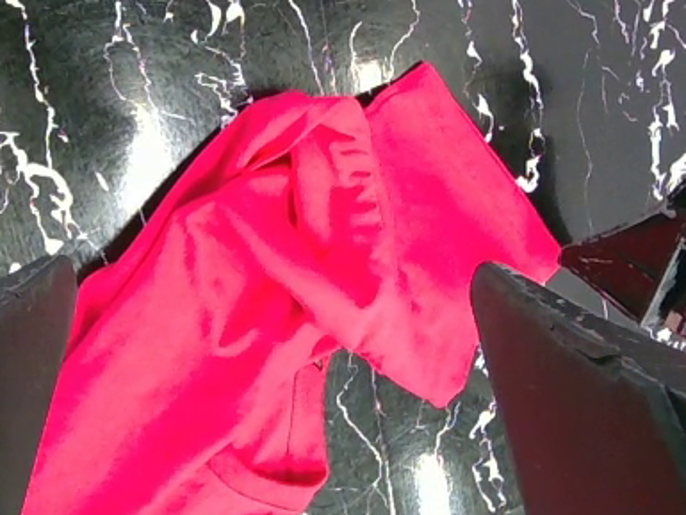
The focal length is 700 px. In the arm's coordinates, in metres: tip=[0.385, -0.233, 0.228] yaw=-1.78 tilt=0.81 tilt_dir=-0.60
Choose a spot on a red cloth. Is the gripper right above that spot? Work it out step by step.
Red cloth: at (334, 223)
Spot straight below the gripper: (116, 169)
Error right in the image ≈ 0.104 m
Error up in the image ≈ -0.028 m
Image right, in the arm's axes = (cos(yaw), sin(yaw)) = (cos(-1.78), sin(-1.78)) = (-0.208, -0.978)
Image up, in the arm's axes = (-sin(yaw), cos(yaw)) = (0.978, -0.208)
Move = error right × image right + error up × image up = 0.104 × (-0.208, -0.978) + (-0.028) × (0.978, -0.208) = (-0.049, -0.096) m
New position = tip + move = (0.385, -0.233) + (-0.049, -0.096) = (0.336, -0.329) m
Distance to move = √((-0.049)² + (-0.096)²) = 0.108 m
Lined up (within 0.02 m)? 0.108 ≥ 0.02, so no
